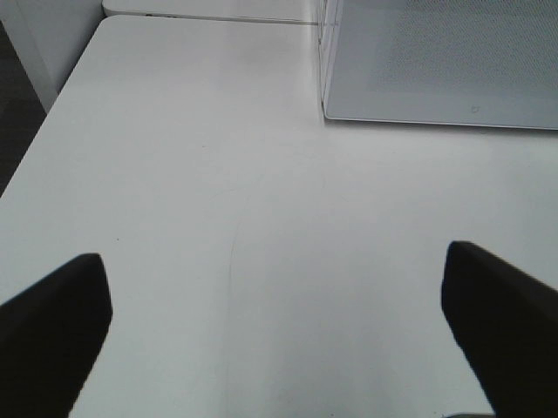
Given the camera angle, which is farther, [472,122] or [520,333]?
[472,122]

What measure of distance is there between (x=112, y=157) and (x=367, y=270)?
31.4 cm

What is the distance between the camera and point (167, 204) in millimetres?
459

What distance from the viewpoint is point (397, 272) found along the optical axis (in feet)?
1.357

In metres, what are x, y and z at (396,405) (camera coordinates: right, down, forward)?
(0.092, 0.168, 0.337)

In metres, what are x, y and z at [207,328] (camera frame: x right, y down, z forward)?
(-0.061, 0.120, 0.373)

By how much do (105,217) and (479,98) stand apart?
433mm

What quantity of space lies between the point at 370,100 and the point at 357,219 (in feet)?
0.486

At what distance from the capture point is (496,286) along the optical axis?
9.8 cm

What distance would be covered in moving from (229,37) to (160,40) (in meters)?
0.105

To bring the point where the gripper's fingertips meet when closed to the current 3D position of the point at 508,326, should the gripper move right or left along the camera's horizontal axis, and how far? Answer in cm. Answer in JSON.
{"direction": "right", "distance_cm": 5.1}

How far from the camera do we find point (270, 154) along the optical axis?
511mm

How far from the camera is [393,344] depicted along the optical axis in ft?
1.207

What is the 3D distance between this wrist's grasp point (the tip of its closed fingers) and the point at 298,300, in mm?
280

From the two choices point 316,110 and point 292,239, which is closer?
point 292,239

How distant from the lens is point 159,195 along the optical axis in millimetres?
467

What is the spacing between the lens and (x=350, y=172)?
496 millimetres

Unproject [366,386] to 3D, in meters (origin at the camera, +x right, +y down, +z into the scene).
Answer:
(0.071, 0.157, 0.346)

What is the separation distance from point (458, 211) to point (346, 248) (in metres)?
0.134

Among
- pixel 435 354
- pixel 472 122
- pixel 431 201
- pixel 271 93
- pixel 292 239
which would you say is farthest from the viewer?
pixel 271 93

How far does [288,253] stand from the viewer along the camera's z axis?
1.388 ft

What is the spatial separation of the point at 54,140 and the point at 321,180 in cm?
32.0

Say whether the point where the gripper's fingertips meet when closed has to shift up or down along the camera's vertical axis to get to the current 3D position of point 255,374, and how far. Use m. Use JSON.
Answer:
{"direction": "down", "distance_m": 0.118}

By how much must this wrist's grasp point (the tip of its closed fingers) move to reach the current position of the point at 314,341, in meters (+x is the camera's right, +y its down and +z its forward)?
(0.031, 0.098, 0.247)

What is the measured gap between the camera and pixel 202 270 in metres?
0.409

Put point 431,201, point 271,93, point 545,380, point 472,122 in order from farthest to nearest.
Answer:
point 271,93
point 472,122
point 431,201
point 545,380
